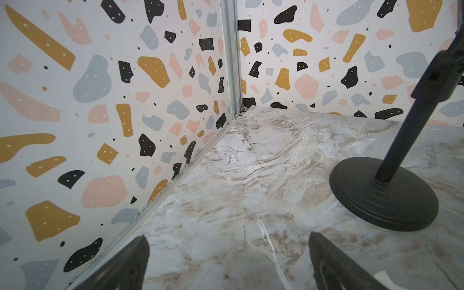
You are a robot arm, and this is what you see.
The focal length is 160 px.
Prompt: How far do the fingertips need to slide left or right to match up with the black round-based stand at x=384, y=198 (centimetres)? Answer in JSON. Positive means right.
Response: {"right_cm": 19.4}

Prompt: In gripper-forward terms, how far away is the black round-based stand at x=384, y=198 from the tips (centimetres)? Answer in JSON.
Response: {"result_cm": 9.3}

